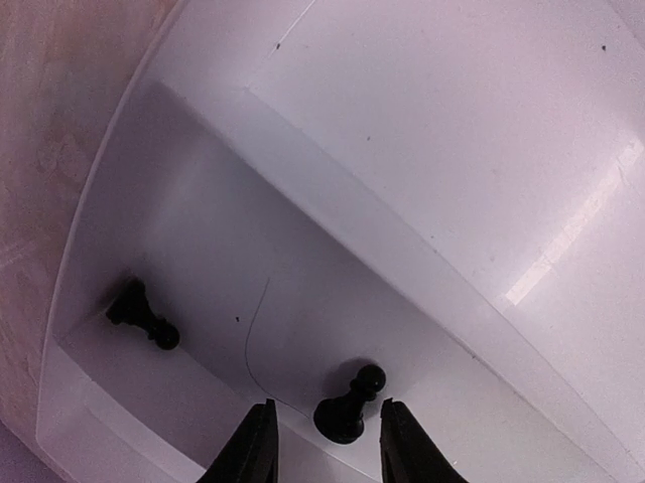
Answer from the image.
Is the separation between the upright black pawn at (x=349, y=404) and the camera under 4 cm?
no

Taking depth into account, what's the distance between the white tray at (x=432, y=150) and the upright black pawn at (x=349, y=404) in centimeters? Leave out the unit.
7.6

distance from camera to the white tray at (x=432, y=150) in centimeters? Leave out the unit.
7.5

